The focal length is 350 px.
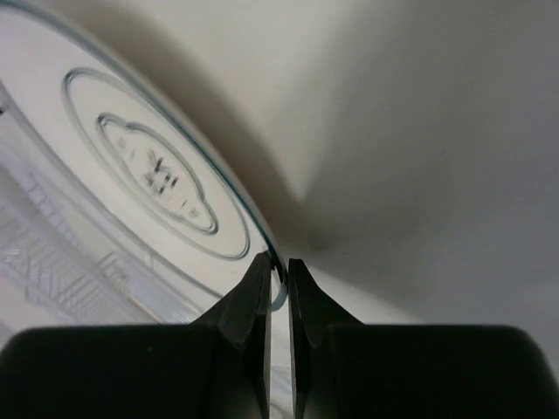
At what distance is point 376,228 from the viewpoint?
0.103m

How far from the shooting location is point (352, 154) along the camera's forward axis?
88mm

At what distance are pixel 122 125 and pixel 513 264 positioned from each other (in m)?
0.149

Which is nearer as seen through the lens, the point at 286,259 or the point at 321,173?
the point at 321,173

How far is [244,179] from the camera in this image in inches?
5.03

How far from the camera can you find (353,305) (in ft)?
0.493

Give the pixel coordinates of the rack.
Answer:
(77,281)

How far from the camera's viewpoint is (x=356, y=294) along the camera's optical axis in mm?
141

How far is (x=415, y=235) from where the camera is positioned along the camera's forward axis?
95mm

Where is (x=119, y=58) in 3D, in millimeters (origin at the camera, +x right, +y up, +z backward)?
(-58, 54, -117)

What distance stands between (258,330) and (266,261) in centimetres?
4.8

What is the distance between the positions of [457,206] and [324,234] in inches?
2.00

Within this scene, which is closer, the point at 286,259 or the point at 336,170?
the point at 336,170

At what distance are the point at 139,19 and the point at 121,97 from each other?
39mm

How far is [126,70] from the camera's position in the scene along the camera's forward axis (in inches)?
4.66

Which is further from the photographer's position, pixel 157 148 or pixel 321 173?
pixel 157 148

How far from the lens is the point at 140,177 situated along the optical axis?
175mm

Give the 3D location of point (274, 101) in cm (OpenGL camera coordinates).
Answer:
(-0.3, 3.0, -9.1)
